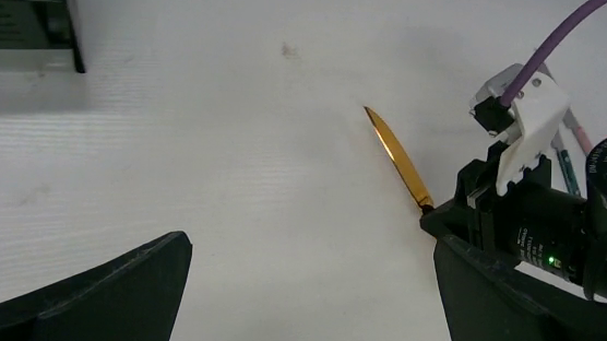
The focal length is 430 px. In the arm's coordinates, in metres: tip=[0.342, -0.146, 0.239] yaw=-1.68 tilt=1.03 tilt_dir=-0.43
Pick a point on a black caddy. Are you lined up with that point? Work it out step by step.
Black caddy: pixel (26, 1)
Spot straight below the gripper: (195, 229)
Gap right in the picture ≈ -0.101 m
Gap up in the picture ≈ 0.109 m
Picture right, in the arm's axes = (cos(yaw), sin(yaw)) = (cos(-1.68), sin(-1.68)) = (-0.109, -0.994)
Picture up, in the arm's axes = (-sin(yaw), cos(yaw)) = (0.994, -0.109)
Move = gap right × picture right + gap up × picture up = -0.101 × (-0.109, -0.994) + 0.109 × (0.994, -0.109) = (0.119, 0.089) m
Goal = tip + move = (0.342, -0.146) + (0.119, 0.089) = (0.461, -0.057) m
Length of the move = √(0.119² + 0.089²) = 0.149 m
Lined up (within 0.02 m)? 0.149 ≥ 0.02, so no
